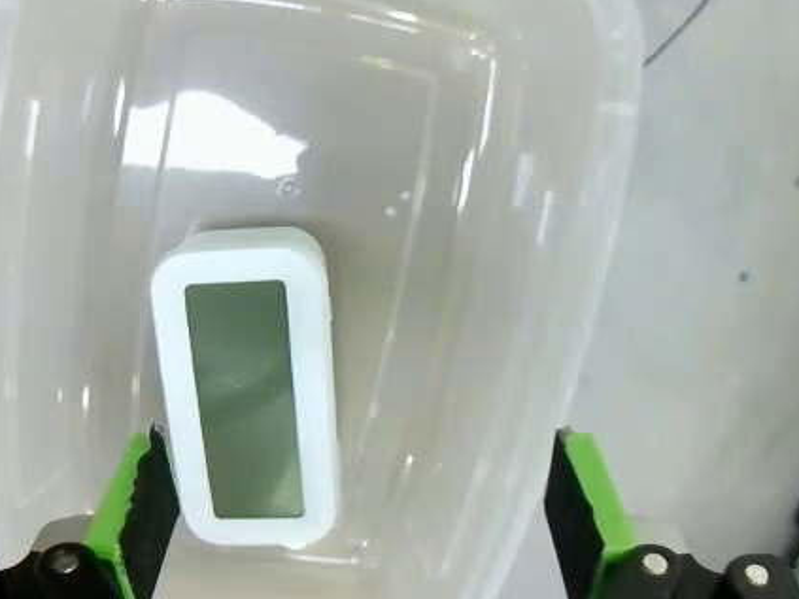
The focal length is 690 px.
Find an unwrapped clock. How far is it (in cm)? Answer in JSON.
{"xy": [242, 384], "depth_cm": 25.8}
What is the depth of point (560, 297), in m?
0.207
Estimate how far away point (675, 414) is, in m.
1.255
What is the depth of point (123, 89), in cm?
28.6
